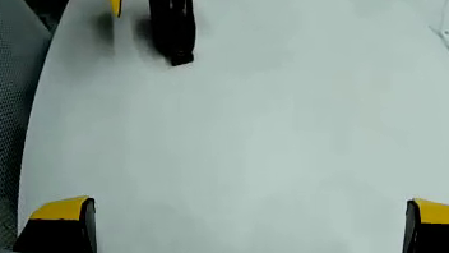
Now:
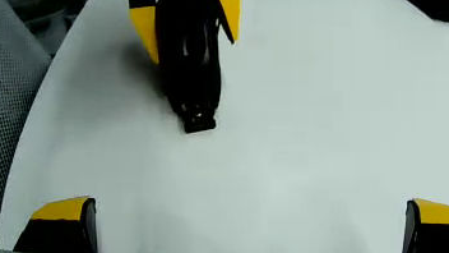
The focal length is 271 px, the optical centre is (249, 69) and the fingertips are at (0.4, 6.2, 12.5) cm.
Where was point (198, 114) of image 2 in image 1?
[180, 51]
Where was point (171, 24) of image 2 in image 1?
out of view
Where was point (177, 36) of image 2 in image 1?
out of view
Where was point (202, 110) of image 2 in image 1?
[183, 48]
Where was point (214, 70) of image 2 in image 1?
[191, 20]
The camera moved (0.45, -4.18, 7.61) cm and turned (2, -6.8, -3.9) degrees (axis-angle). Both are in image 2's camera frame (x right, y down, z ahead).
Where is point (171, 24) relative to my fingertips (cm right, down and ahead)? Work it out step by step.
Same point in image 1: out of view, so can't triangulate
Estimated depth ≈ 18.3 cm
Right of the camera ≈ -5.5 cm
Down from the camera ≈ -3.2 cm
Offset = (right, down, depth) - fingertips = (-5.5, -3.2, 18.3) - (0.4, 6.2, 12.5) = (-5.9, -9.4, 5.8) cm
Between the fingers? no
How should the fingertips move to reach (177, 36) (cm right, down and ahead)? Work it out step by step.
Same point in image 1: out of view, so can't triangulate
Estimated depth ≈ 18.3 cm
Right of the camera ≈ -5.0 cm
Down from the camera ≈ -2.3 cm
Offset = (right, down, depth) - fingertips = (-5.0, -2.3, 18.3) - (0.4, 6.2, 12.5) = (-5.4, -8.5, 5.8) cm
Between the fingers? no
